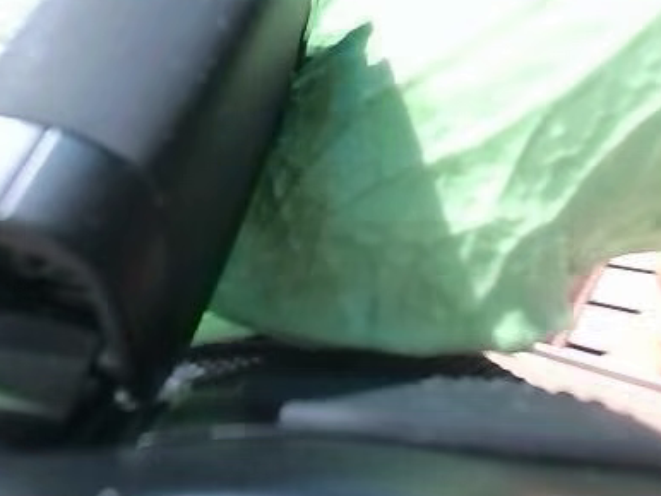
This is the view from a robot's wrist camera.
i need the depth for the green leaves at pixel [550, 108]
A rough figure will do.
about 91 mm

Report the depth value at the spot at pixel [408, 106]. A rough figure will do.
about 91 mm

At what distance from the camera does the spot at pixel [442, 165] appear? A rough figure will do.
about 91 mm

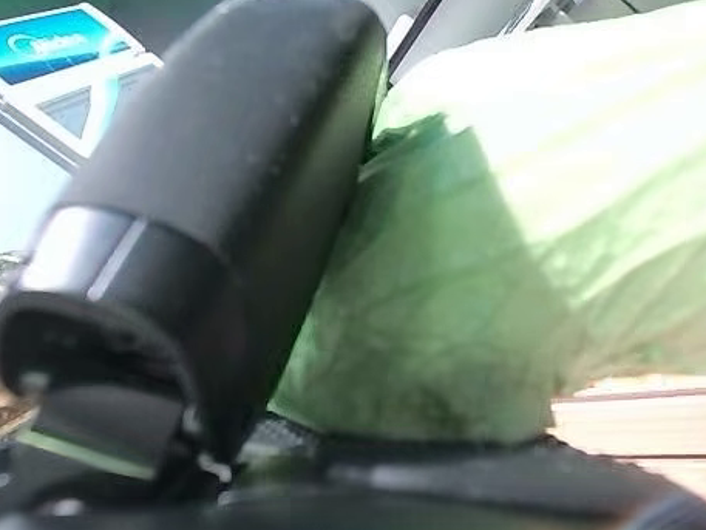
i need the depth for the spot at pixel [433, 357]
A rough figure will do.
about 87 mm

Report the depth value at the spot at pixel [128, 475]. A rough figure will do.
about 52 mm

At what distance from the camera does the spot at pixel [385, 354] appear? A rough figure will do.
about 88 mm

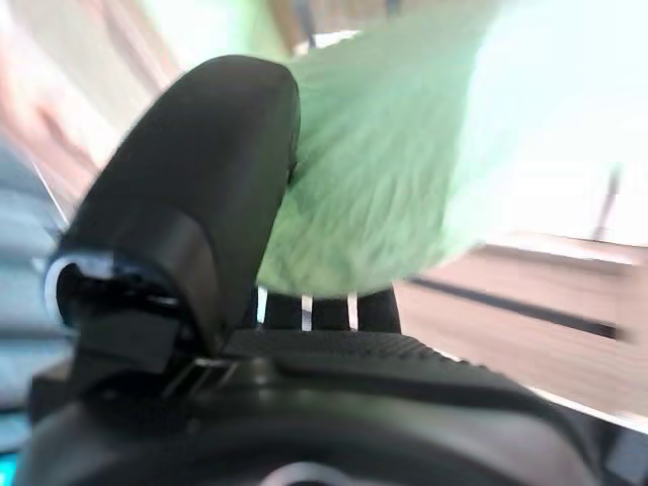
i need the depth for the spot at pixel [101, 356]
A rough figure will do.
about 50 mm

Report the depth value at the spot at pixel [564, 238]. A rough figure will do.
about 276 mm

